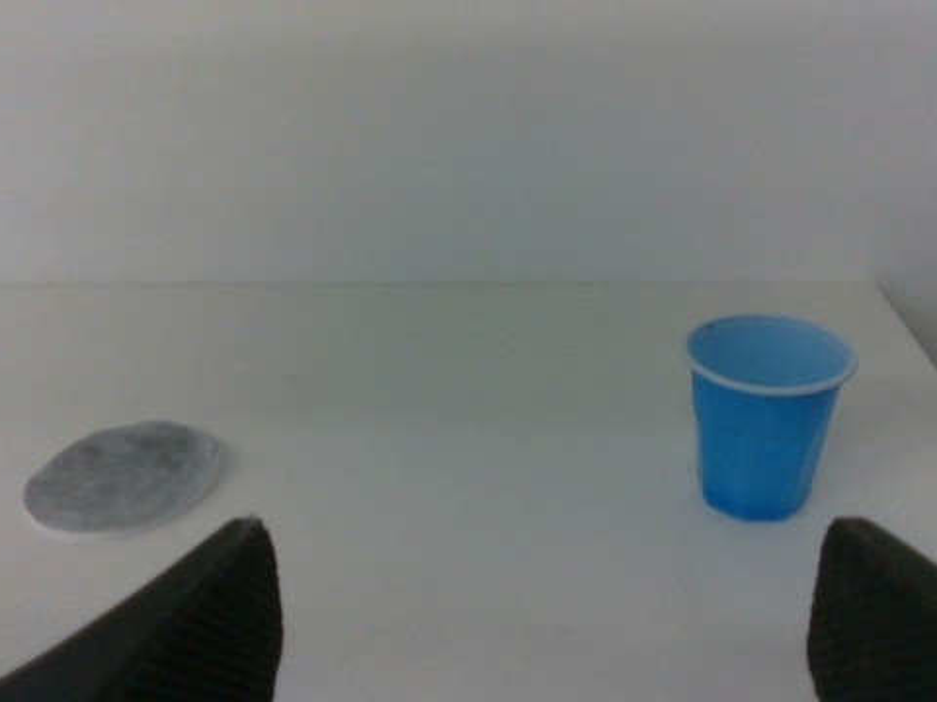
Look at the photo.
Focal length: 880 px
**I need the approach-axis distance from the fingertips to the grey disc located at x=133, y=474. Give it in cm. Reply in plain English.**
The forward distance from the fingertips along the gripper's pointing direction to the grey disc located at x=133, y=474 is 29.0 cm.

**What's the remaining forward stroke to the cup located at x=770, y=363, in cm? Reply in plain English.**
Along the tool axis, the cup located at x=770, y=363 sits beyond the tool tip by 27.9 cm.

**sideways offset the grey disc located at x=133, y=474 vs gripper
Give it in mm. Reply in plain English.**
The sideways correction needed to align the end effector with the grey disc located at x=133, y=474 is 188 mm left.

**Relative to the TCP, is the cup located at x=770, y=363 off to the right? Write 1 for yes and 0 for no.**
1

